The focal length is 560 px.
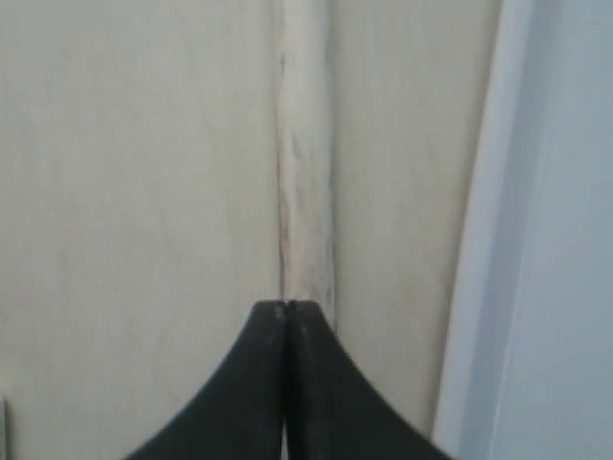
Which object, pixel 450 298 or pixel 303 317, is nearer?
pixel 303 317

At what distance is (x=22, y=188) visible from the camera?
0.506 ft

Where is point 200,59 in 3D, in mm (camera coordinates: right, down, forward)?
(-28, -46, 148)

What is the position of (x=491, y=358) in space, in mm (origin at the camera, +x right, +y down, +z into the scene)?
(49, 34, 155)

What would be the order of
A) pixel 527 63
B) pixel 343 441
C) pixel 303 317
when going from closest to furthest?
pixel 343 441, pixel 303 317, pixel 527 63

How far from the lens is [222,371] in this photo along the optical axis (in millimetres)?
88

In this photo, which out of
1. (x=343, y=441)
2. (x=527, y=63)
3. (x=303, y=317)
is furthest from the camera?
(x=527, y=63)

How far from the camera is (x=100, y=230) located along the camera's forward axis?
0.509 feet

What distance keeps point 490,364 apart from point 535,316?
17 mm

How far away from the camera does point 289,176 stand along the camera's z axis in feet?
0.48

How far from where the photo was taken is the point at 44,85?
150 millimetres

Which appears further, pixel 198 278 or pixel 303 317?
pixel 198 278

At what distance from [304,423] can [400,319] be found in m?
0.08

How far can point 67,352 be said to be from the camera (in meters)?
0.16

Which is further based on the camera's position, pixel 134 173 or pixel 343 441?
pixel 134 173

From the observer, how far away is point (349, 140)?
150 mm

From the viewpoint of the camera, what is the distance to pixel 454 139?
0.15 m

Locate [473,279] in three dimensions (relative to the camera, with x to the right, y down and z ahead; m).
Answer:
(0.043, 0.013, 0.150)

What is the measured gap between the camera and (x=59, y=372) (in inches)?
6.33

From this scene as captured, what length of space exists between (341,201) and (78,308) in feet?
0.26

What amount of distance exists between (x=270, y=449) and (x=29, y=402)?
0.12 metres

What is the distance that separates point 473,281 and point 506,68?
0.180 ft

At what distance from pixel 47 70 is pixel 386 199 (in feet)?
0.32
